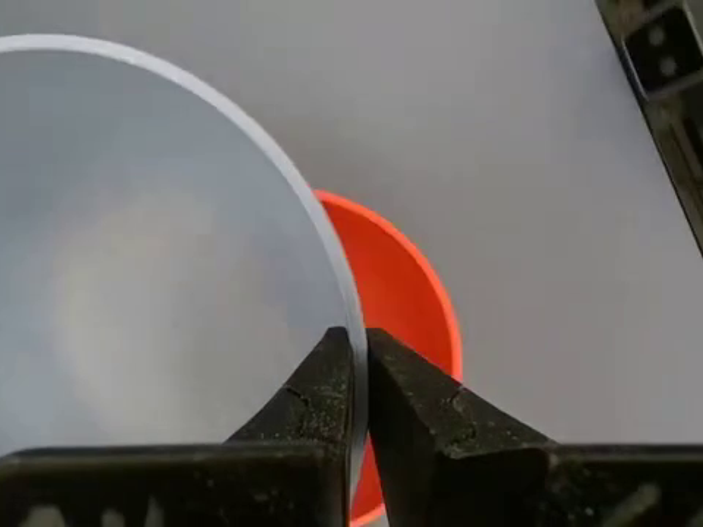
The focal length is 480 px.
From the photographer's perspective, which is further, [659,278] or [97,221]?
[659,278]

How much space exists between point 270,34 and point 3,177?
23.7cm

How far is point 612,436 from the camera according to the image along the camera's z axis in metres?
0.31

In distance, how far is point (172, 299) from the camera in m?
0.14

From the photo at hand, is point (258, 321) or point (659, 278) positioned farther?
point (659, 278)

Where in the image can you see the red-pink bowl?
[406, 286]

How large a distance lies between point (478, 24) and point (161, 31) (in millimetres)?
211

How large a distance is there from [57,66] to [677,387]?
370 millimetres

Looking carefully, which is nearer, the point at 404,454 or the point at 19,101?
the point at 404,454

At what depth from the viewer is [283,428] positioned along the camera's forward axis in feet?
0.20

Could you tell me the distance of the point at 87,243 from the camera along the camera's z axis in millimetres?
130

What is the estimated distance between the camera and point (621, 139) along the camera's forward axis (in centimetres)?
32.2

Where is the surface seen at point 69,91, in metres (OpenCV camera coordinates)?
(-0.066, -0.040, 0.105)

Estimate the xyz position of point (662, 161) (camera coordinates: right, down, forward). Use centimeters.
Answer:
(20.0, -6.6, 32.0)

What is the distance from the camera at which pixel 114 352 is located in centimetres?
13.8

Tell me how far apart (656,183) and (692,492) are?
0.34 m

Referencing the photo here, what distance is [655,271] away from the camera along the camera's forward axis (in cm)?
31.9

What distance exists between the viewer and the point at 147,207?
0.411 feet
